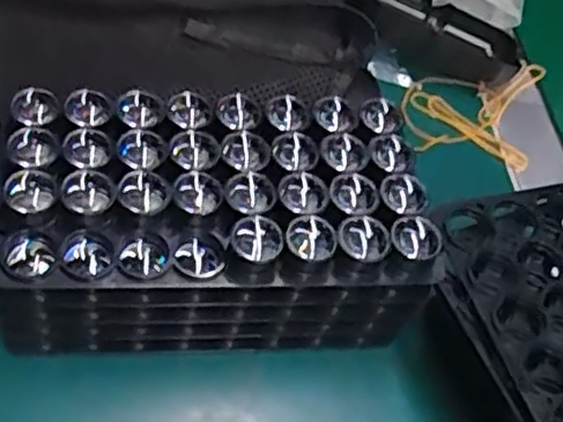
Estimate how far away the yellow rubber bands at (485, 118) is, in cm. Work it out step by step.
Opposite edges: (412, 82), (538, 81)
Actual size ≈ 8.4 cm
Size in pixels = √((538 − 412)² + (82 − 81)²) = 126 px
Focal length ≈ 750 px
Distance from the camera = focal length × actual size / size in pixels = 750 × 8.4 / 126 = 50.0 cm
